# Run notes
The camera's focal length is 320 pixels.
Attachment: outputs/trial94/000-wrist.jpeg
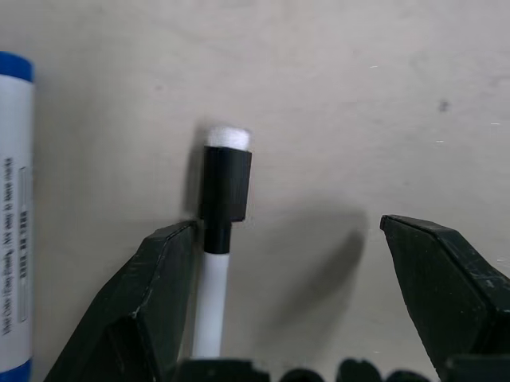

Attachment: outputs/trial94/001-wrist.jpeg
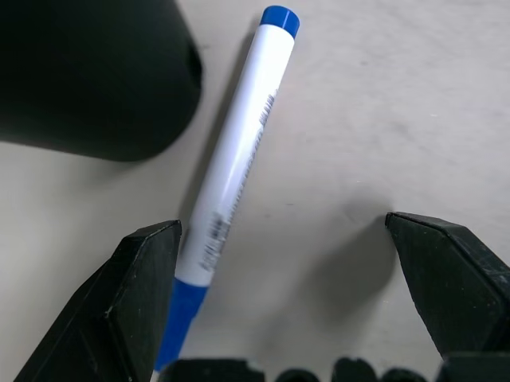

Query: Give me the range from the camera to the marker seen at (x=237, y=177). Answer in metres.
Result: 0.104 metres or so.
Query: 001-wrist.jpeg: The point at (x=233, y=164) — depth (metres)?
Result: About 0.104 metres.
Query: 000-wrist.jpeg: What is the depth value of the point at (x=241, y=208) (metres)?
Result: 0.108 metres, roughly.
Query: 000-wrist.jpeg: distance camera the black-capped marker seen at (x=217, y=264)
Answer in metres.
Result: The camera is 0.108 metres from the black-capped marker seen at (x=217, y=264).
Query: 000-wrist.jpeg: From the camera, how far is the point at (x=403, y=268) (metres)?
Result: Depth: 0.092 metres.
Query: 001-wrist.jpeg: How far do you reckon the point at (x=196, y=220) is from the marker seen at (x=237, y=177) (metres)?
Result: It's about 0.020 metres.
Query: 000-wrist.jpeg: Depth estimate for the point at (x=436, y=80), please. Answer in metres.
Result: Close to 0.117 metres.
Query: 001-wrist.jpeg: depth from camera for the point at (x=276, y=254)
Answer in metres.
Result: Depth: 0.107 metres.
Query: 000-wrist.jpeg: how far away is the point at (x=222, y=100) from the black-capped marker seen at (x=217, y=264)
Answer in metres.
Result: Close to 0.056 metres.
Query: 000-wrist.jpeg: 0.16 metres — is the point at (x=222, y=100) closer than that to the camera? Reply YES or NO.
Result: YES
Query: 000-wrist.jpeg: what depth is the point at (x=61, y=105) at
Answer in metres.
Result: Looks like 0.101 metres.
